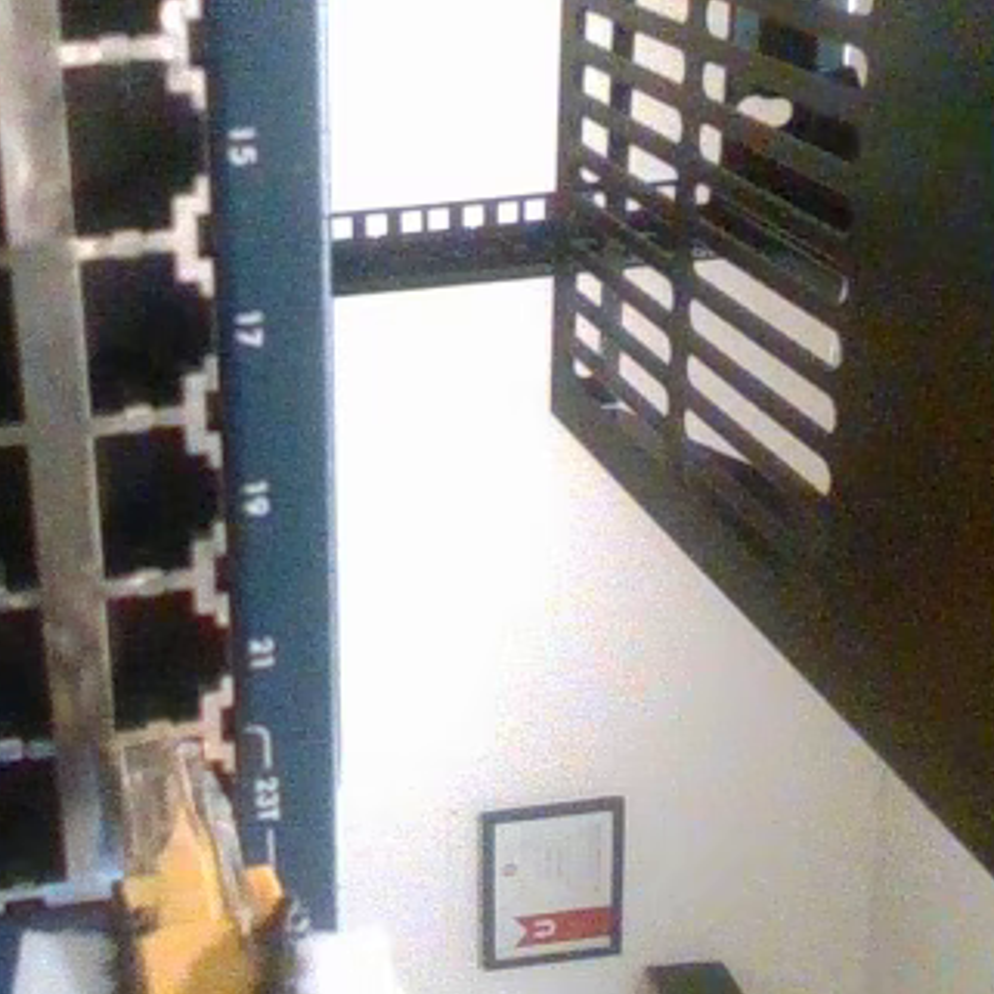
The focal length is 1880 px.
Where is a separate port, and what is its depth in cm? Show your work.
Position in the image: (147, 317)
Edges: (142, 259), (155, 404)
Apparent span = sqrt((155 - 142)**2 + (404 - 259)**2) = 146 px
Physical span ~ 1.1 cm
Distance = focal length * physical span / apparent span = 1880 * 1.1 / 146 = 14.2 cm
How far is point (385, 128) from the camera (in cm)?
281.3
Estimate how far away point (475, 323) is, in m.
3.964
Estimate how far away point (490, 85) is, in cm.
280.4
